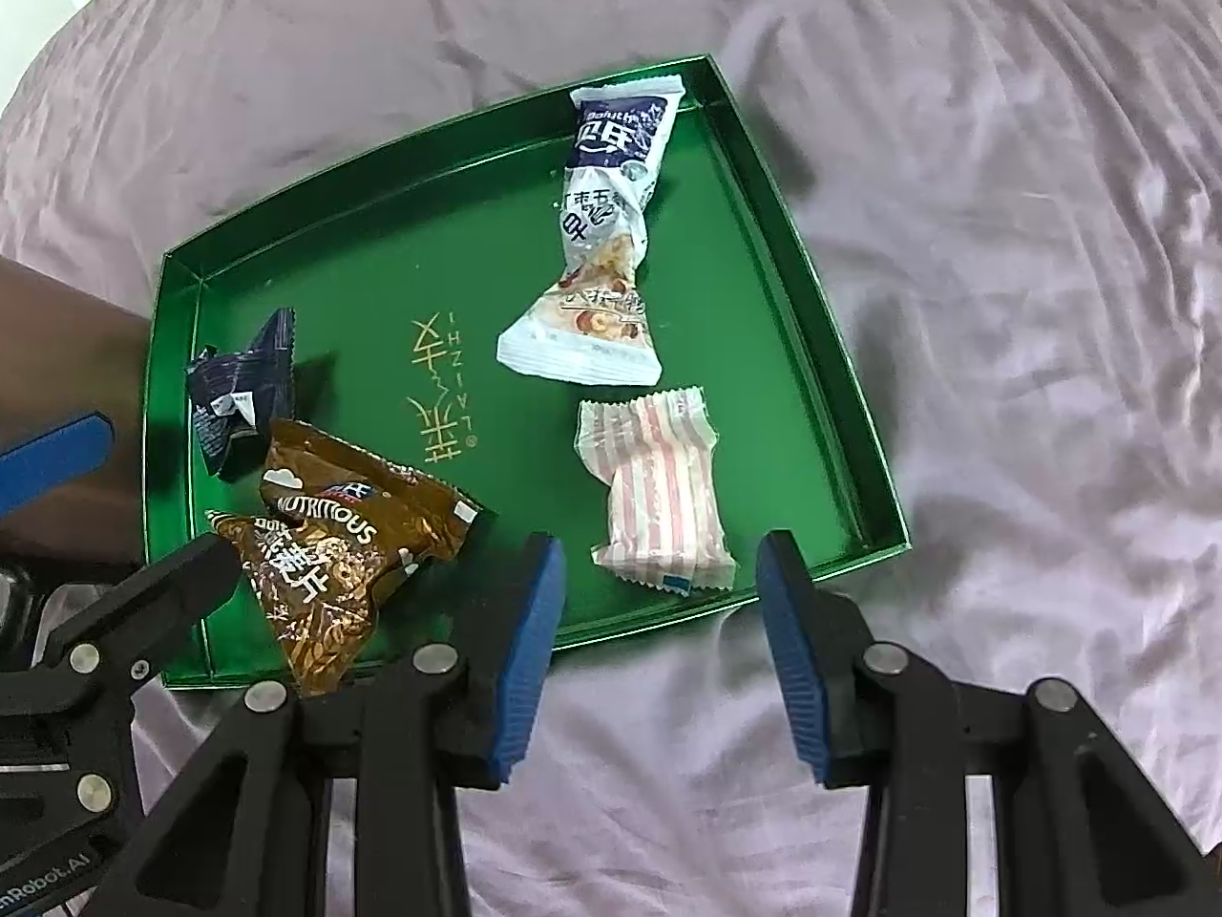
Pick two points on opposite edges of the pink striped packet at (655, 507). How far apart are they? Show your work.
Actual size: about 6.6 cm
Edges: (639, 398), (667, 589)
Size in the image = sqrt((667 - 639)^2 + (589 - 398)^2) = 193 px
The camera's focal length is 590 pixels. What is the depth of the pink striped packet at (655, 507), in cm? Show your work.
Distance from the camera = focal length * actual size / size in the image = 590 * 6.6 / 193 = 20.2 cm
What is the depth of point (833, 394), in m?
0.203
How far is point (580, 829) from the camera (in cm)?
16.0
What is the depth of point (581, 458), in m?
0.195
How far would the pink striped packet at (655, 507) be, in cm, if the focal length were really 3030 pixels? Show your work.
Distance from the camera = focal length * actual size / size in the image = 3030 * 6.6 / 193 = 103.6 cm
